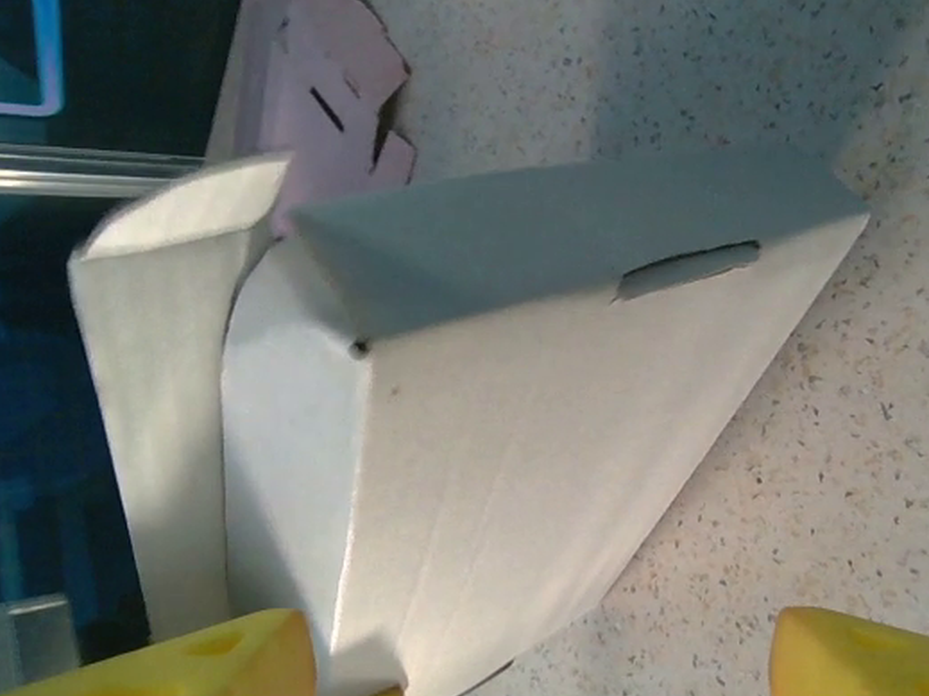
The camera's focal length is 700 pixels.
(1) Give the straight-line distance between the paper box at column 482, row 371 and the tool tip. Report lengths in metres. Leave out the unit.
Solution: 0.040
